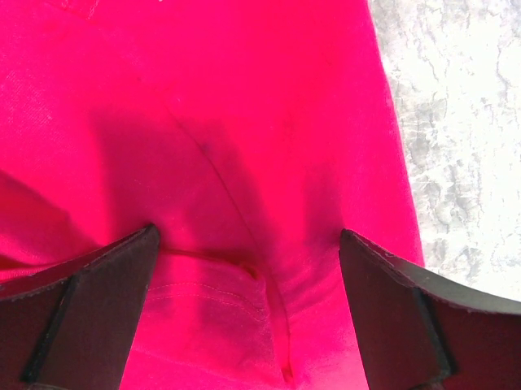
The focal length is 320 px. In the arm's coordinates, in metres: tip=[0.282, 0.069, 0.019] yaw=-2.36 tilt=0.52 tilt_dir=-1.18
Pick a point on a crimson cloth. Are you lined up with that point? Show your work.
Crimson cloth: at (230, 123)
Where the gripper would land: (245, 232)
Gap right in the image ≈ -0.005 m
Gap up in the image ≈ 0.050 m
Image right, in the arm's axes = (cos(yaw), sin(yaw)) = (cos(-2.36), sin(-2.36)) = (-0.710, -0.704)
Image up, in the arm's axes = (-sin(yaw), cos(yaw)) = (0.704, -0.710)
Move = gap right · image right + gap up · image up = -0.005 · (-0.710, -0.704) + 0.050 · (0.704, -0.710) = (0.039, -0.032) m
Goal = tip + move = (0.282, 0.069) + (0.039, -0.032) = (0.321, 0.037) m
Distance to move = √(0.039² + (-0.032)²) = 0.050 m
Lined up (within 0.02 m)? 0.050 ≥ 0.02, so no
